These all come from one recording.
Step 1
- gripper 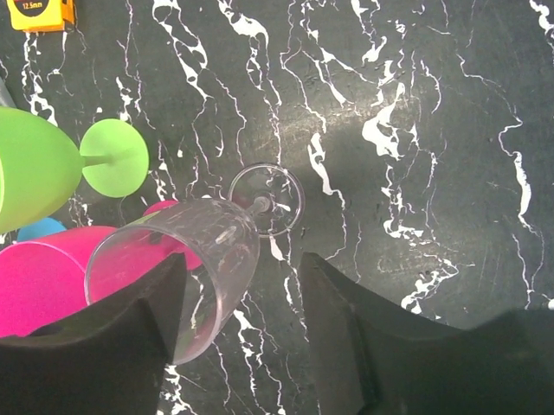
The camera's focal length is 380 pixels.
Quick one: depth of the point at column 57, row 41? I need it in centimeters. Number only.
33.8
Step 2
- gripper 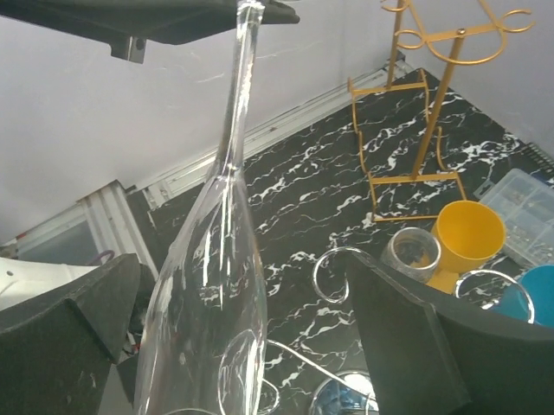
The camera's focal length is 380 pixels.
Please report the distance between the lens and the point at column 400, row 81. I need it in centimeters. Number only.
88.8
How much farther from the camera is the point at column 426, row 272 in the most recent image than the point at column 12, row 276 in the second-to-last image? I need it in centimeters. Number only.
26.2
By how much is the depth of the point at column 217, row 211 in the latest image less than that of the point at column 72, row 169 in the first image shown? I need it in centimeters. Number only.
10.9
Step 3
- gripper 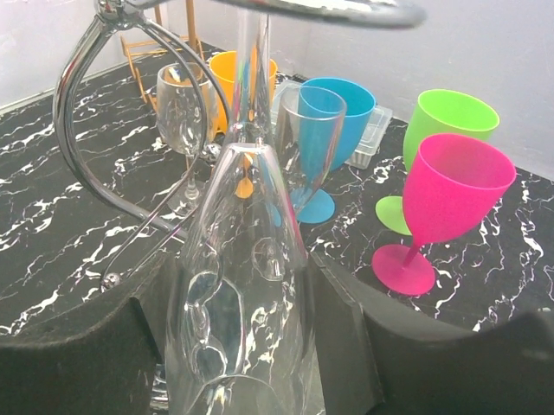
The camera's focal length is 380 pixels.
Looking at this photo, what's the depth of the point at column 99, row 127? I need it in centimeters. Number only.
60.2
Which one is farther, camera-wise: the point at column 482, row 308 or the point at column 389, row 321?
point at column 482, row 308
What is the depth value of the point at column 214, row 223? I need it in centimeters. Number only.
12.3
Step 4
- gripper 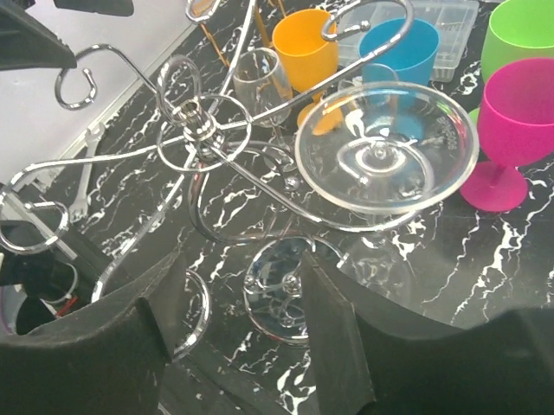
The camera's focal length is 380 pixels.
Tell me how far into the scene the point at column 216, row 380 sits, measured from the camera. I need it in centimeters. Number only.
46.1
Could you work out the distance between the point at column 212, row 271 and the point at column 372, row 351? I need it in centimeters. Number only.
47.7
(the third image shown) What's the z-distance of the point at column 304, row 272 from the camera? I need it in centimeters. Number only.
13.0
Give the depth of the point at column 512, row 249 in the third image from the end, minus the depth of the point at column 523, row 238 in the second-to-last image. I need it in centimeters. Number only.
9.5
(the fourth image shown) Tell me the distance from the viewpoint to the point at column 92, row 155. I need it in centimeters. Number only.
69.4
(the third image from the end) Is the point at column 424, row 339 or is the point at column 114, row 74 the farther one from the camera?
point at column 114, row 74
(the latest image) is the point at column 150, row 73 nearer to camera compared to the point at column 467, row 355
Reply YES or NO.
NO.
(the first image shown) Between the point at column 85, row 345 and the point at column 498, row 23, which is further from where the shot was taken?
point at column 498, row 23
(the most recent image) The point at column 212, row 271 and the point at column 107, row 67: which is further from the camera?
point at column 107, row 67
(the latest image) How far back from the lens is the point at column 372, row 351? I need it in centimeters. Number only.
7.0
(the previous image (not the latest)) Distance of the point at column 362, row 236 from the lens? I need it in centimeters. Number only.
49.8
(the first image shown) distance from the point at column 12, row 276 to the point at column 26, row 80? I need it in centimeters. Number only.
23.8
